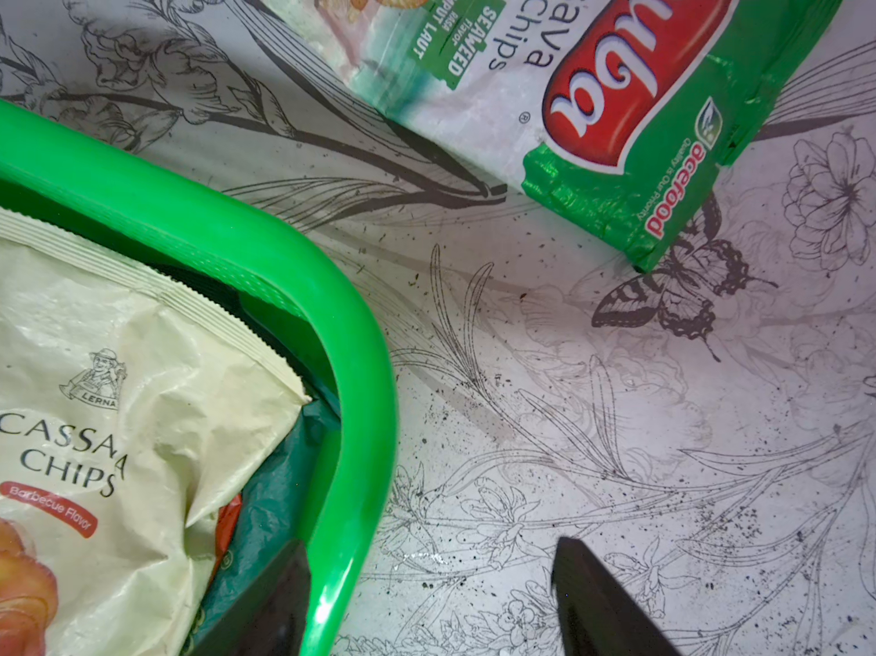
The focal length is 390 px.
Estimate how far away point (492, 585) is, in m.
0.212
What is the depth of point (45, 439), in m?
0.184
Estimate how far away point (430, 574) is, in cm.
21.4
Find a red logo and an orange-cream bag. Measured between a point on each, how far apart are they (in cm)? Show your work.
Red logo: pixel (647, 42), depth ≈ 18.2 cm
Orange-cream bag: pixel (90, 404), depth ≈ 18.9 cm
Difference in the image plane ≈ 31.0 cm
Depth difference = 18.9 − 18.2 = 0.7 cm
Distance = √(difference in the image plane² + depth difference²) = √(31.0² + 0.7²) = 31.0 cm
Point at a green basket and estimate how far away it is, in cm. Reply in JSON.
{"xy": [43, 172], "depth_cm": 12.9}
